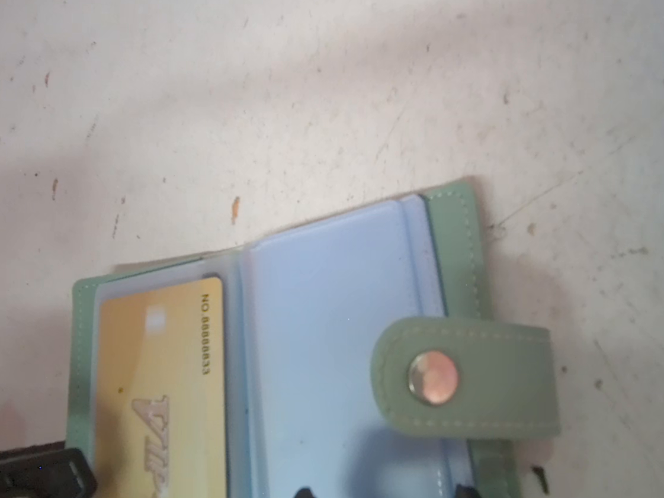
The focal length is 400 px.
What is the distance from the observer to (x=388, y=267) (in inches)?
4.33

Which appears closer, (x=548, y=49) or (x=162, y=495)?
(x=548, y=49)

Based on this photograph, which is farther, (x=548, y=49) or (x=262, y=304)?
(x=262, y=304)

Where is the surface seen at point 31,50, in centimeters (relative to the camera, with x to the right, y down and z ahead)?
(-16.7, -10.4, 25.7)

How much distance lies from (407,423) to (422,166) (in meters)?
0.073

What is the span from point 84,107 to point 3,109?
82mm

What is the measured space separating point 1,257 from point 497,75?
0.840 ft

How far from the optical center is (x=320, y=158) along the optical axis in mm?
138

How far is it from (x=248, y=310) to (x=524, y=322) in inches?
3.28

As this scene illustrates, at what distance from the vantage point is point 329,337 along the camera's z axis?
0.378 feet

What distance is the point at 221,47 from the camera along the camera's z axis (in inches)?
6.82

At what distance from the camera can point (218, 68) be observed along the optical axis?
0.172m

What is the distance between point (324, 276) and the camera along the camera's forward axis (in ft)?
0.392

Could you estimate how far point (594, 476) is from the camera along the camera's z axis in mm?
81

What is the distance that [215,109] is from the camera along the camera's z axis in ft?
0.552

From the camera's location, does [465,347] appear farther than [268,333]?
No

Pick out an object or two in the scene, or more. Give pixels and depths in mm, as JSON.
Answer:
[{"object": "tan credit card", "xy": [156, 420], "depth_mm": 138}, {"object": "sage-green card holder", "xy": [450, 223], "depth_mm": 106}]

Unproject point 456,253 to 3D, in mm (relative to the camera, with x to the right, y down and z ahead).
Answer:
(33, 1, 103)
